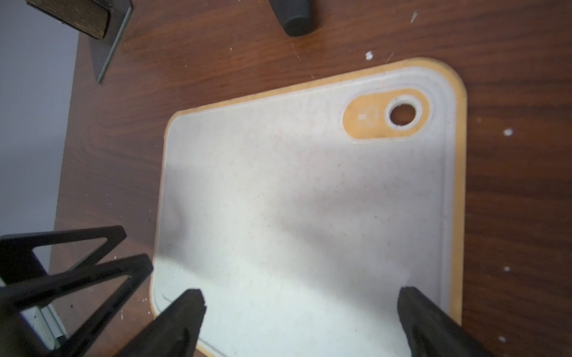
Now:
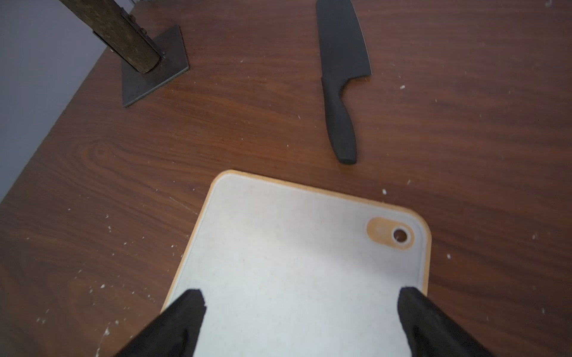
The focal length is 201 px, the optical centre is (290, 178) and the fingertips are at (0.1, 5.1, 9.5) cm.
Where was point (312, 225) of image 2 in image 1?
[268, 146]
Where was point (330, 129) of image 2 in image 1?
out of view
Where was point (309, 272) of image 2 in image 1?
[274, 210]
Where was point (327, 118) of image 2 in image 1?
out of view
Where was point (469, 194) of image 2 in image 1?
out of view
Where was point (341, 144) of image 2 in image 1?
[280, 3]
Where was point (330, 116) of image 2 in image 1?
out of view
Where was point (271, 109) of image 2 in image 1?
[208, 8]
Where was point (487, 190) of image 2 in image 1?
out of view
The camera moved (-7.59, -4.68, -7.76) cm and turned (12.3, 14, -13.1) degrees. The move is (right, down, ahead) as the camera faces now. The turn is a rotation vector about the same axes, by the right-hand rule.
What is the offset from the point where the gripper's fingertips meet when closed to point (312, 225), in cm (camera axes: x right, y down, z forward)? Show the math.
Match in image 1: (268, 146)
Lens distortion: small
Corrected for the turn = (268, 146) rotated by (-12.3, -14, 13.1) degrees = (220, 179)
Parallax in x = 220 - 312 = -92 px
Pixels from centre = 220 - 290 = -70 px
Depth = (focal length * move right - pixels from centre * move ahead) / parallax = (201 * (-7.59) - (-70) * (-7.76)) / (-92) = (-1525.59 - 543.2) / (-92) = -2068.79 / (-92) = 22.5 cm
Right of the camera ≈ 2.4 cm
Down from the camera ≈ 4.9 cm
Offset = (right, down, depth) - fingertips = (2.4, 4.9, 22.5) - (0.1, 5.1, 9.5) = (2.3, -0.2, 13.0) cm
Between the fingers? no
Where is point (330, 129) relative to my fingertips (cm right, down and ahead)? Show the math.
Match in image 1: out of view, so can't triangulate
Depth by eye ≈ 25.4 cm
Right of the camera ≈ 5.0 cm
Down from the camera ≈ -5.8 cm
Offset = (right, down, depth) - fingertips = (5.0, -5.8, 25.4) - (0.1, 5.1, 9.5) = (4.9, -10.9, 15.9) cm
Between the fingers? no
